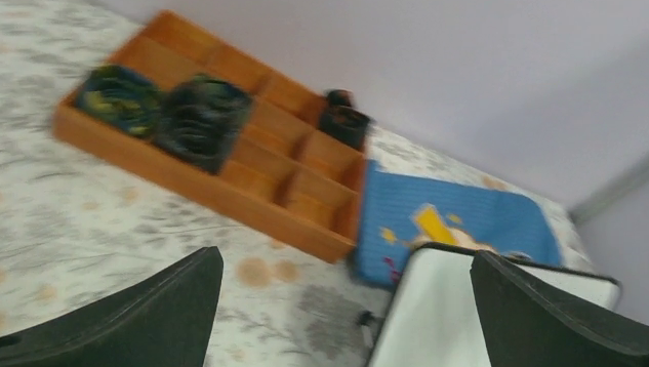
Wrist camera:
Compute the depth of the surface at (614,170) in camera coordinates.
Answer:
Around 36.2 inches
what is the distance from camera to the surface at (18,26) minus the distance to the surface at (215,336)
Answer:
Around 5.3 inches
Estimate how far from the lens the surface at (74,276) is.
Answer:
Around 16.0 inches
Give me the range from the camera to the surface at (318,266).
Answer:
Around 21.3 inches
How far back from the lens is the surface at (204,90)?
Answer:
Around 21.2 inches
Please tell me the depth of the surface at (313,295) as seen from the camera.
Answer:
Around 20.1 inches
